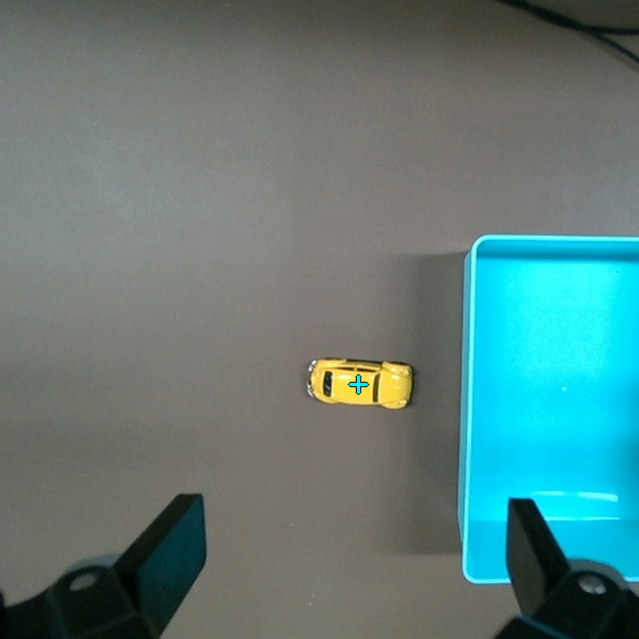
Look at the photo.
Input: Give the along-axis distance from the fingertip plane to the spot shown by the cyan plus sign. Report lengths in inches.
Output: 14.3 in
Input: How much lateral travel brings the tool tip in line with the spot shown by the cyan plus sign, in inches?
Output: 0.9 in left
